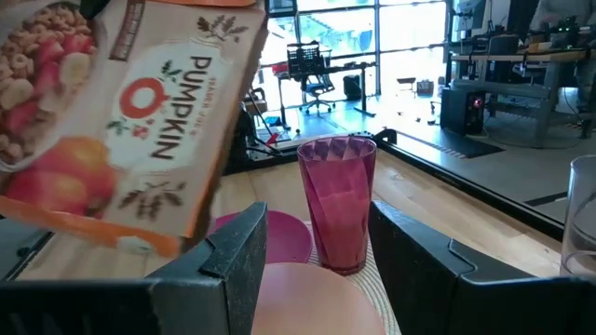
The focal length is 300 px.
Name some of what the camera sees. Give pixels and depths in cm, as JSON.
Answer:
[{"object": "pink cup", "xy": [337, 201], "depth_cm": 34.1}]

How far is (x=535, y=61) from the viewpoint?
2634 mm

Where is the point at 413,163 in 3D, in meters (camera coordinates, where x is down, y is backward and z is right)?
(-0.013, -0.690, 0.267)

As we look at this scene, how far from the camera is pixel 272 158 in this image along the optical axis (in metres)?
0.797

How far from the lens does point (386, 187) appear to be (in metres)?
0.599

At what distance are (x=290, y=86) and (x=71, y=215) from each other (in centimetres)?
441.0

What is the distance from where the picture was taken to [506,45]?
2898 mm

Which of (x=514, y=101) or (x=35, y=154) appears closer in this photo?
(x=35, y=154)

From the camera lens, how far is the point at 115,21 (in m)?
0.260

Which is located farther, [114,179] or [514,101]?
[514,101]

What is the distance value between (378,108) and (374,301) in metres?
4.641

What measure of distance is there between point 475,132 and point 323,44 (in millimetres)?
2485

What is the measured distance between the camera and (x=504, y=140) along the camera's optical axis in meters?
3.159

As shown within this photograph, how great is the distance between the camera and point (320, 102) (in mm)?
4656

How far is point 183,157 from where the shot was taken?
0.220 metres

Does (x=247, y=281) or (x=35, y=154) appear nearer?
(x=247, y=281)

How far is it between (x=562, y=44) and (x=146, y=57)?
12.246 feet

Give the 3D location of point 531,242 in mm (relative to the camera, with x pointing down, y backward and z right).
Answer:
(98, -400, 313)
